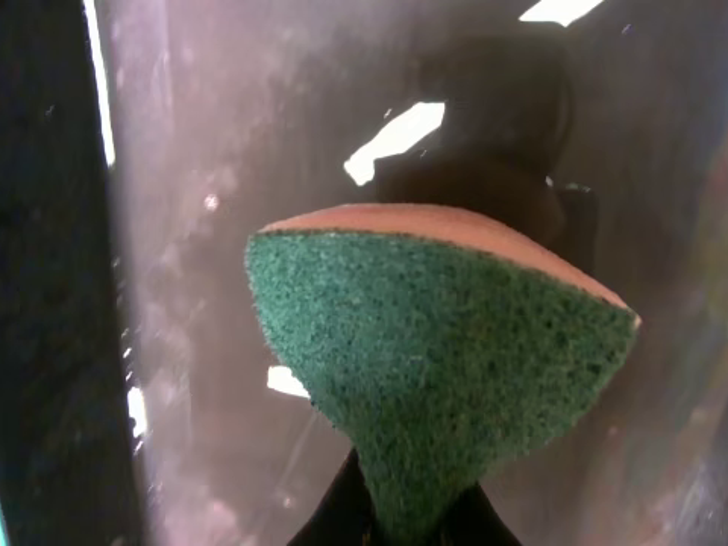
What depth would a depth sensor at the camera report for pixel [93, 408] in centimetres? Answer: about 13.8 centimetres
how far away is pixel [601, 269] from the camera in this shot
Use centimetres. Answer: about 10.7 centimetres
From where this photo was taken, how far away is pixel [630, 288] in centimetres? Answer: about 10.7 centimetres
Who's farther from the camera here, pixel [254, 519] or pixel [120, 123]? Answer: pixel [254, 519]
Next: pixel [681, 58] or pixel [257, 96], which is closer to the camera? Answer: pixel [681, 58]
How far does pixel [254, 519] sit from pixel [120, 123] in centimetres? Answer: about 12.3 centimetres
how far between pixel [681, 58] and pixel [257, 96]
Use centimetres. Answer: about 8.8 centimetres
